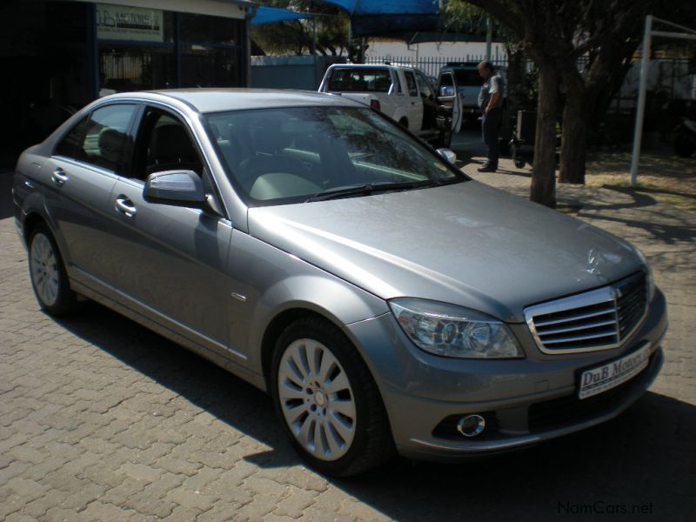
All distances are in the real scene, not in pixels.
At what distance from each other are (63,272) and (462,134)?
1874cm

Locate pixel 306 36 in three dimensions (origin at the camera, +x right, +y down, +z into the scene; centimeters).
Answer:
(-172, -936, 3381)

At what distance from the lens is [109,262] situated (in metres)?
5.09

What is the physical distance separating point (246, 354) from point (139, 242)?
44.5 inches

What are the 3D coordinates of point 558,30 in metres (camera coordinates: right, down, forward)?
(2.68, -2.92, 10.31)

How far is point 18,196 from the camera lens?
609 centimetres

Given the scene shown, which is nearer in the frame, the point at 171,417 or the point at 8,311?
the point at 171,417

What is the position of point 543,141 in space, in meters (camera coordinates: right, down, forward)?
(2.29, -1.40, 9.51)

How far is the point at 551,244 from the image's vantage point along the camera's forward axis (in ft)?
13.0

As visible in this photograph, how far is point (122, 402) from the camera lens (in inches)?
181

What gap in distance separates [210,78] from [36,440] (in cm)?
1541

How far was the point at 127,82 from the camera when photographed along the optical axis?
52.4 feet

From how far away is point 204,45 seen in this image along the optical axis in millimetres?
18188

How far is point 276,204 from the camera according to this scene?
4207mm

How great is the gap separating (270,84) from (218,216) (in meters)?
22.2

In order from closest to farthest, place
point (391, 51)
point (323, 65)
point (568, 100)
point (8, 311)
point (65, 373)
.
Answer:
point (65, 373)
point (8, 311)
point (568, 100)
point (323, 65)
point (391, 51)

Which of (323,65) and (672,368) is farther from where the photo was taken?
(323,65)

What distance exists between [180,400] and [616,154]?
558 inches

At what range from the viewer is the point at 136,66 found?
53.1 feet

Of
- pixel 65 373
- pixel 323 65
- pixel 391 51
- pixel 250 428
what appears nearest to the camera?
pixel 250 428

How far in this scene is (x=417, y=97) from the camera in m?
17.4

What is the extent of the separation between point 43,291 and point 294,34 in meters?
29.3

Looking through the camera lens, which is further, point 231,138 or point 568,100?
point 568,100
